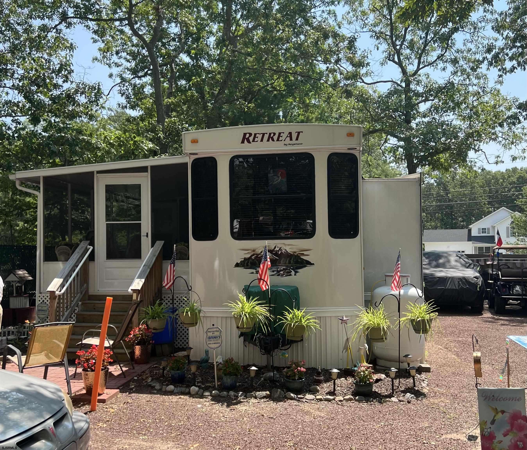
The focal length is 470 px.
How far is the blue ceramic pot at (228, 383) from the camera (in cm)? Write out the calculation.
Edge pixels: (221, 382), (237, 382)
True span ≈ 19.0 cm
Span in the image = 237 - 221 = 16 px
Distance = focal length · true span / span in the image = 470 · 19.0 / 16 = 558.1 cm
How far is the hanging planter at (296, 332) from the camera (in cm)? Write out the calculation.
Edge pixels: (285, 332), (305, 332)
True span ≈ 24.8 cm
Span in the image = 305 - 285 = 20 px
Distance = focal length · true span / span in the image = 470 · 24.8 / 20 = 582.8 cm
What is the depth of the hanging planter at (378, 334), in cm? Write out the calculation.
Edge pixels: (368, 333), (388, 333)
True span ≈ 24.5 cm
Span in the image = 388 - 368 = 20 px
Distance = focal length · true span / span in the image = 470 · 24.5 / 20 = 575.8 cm
